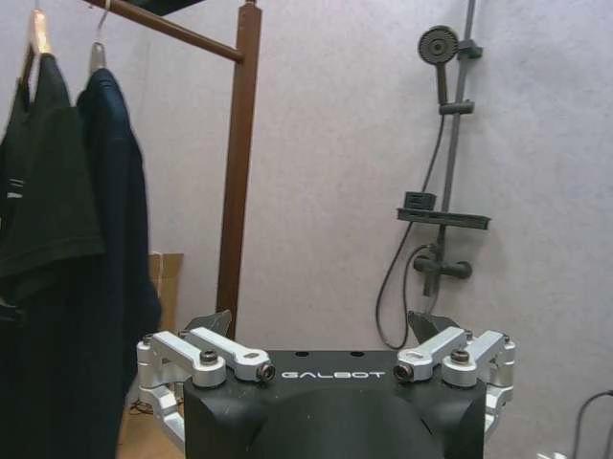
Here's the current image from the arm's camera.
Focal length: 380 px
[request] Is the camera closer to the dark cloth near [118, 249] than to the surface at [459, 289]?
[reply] yes
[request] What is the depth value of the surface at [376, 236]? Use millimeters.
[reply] approx. 1433 mm
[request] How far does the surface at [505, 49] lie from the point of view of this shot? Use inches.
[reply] approx. 46.5 in
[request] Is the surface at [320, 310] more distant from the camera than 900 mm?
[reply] yes
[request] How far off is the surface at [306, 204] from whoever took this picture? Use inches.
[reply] approx. 64.0 in
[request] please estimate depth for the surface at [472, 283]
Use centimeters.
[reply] approx. 123.2 cm
